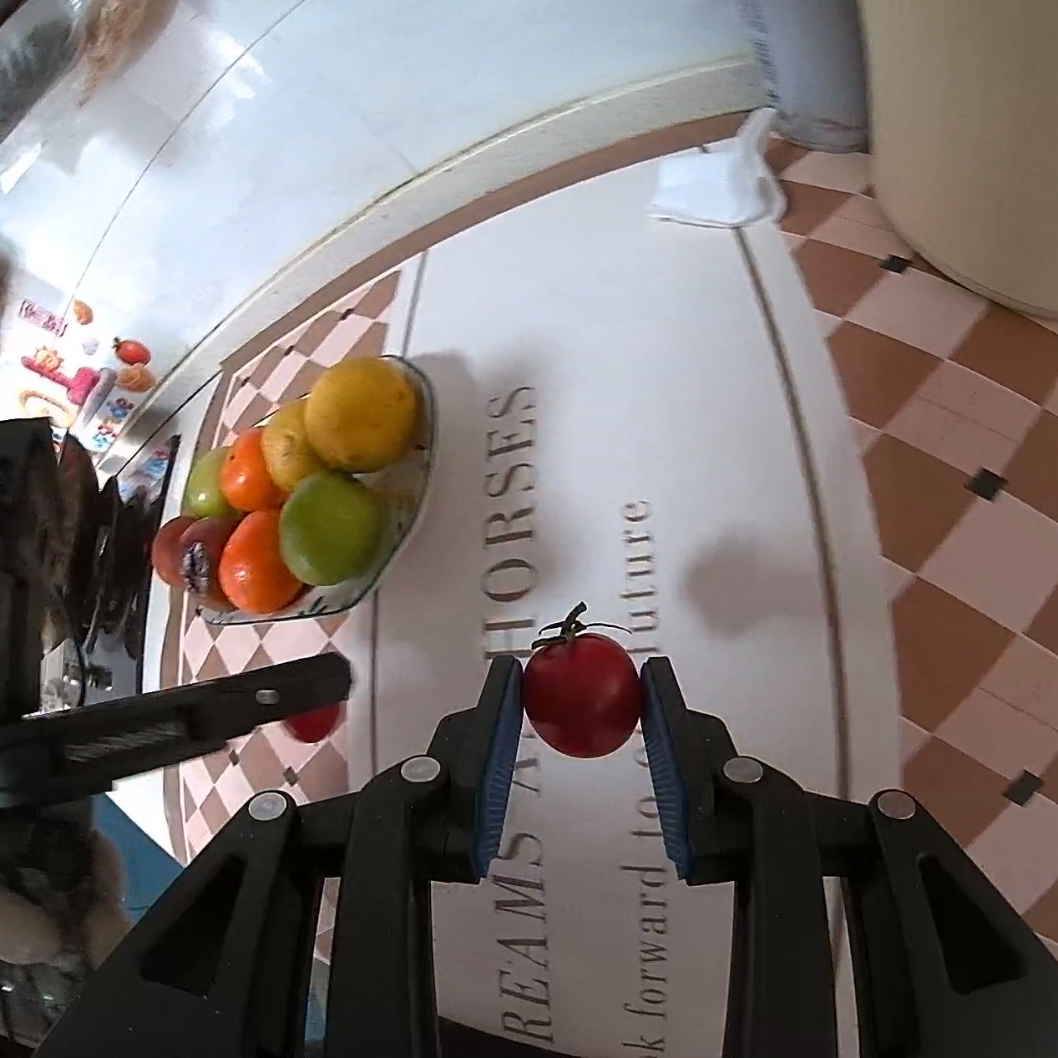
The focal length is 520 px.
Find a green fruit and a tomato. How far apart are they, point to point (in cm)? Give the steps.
Green fruit: at (330, 517), depth ≈ 22.5 cm
Tomato: at (580, 682), depth ≈ 10.8 cm
Gap across the image ≈ 12.6 cm
Depth gap = 22.5 - 10.8 = 11.7 cm
Distance = √(gap across the image² + depth gap²) = √(12.6² + 11.7²) = 17.2 cm
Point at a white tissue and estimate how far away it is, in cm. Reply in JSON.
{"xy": [724, 189], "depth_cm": 23.0}
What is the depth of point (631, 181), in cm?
27.7
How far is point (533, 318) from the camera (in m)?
0.274
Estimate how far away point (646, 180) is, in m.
0.272
